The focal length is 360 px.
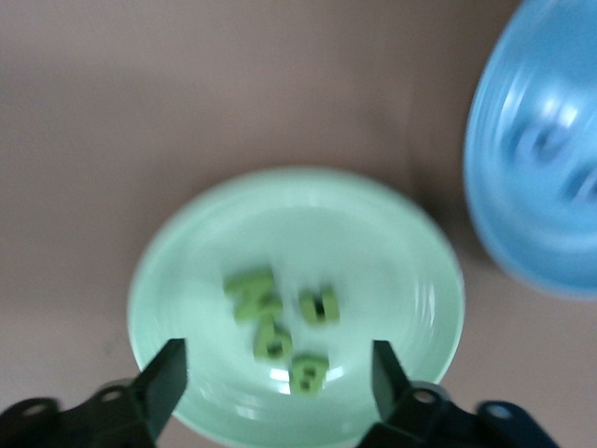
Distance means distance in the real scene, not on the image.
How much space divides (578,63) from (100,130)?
0.827ft

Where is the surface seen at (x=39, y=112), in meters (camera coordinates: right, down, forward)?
(-0.136, -0.060, 0.186)

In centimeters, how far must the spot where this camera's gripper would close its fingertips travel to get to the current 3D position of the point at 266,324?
6.8

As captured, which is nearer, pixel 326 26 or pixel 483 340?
pixel 326 26

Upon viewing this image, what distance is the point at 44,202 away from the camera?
0.665ft

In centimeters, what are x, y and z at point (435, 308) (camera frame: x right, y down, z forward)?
(8.4, 5.0, 22.6)

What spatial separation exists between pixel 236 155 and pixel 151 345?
12.5 cm

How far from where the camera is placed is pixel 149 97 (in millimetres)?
186

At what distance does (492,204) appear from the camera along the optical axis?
0.203 metres

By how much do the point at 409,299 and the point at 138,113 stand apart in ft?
0.633

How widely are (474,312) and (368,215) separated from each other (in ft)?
0.368

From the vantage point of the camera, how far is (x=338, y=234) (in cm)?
21.5

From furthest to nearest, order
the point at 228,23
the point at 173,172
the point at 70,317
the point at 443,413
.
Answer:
1. the point at 70,317
2. the point at 173,172
3. the point at 228,23
4. the point at 443,413

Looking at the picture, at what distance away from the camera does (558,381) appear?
27.8 cm

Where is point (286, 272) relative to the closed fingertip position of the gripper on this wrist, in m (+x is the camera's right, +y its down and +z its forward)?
(0.001, -0.035, 0.058)

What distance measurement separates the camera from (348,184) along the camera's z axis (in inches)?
7.32

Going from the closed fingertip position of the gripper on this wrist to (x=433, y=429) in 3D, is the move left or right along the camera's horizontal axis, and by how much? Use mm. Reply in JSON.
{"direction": "right", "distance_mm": 45}

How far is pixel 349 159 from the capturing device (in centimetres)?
20.5

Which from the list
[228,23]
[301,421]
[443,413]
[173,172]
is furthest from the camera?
[301,421]

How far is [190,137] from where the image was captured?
195 mm

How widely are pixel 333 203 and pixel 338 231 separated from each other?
0.73 inches

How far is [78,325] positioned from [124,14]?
0.186m

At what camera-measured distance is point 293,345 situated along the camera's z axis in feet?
0.797

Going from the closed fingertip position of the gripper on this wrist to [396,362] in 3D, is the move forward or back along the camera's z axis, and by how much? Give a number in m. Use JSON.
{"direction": "back", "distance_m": 0.033}

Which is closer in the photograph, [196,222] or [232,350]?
[196,222]

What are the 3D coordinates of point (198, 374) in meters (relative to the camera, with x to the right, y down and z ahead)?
(-0.069, 0.098, 0.239)
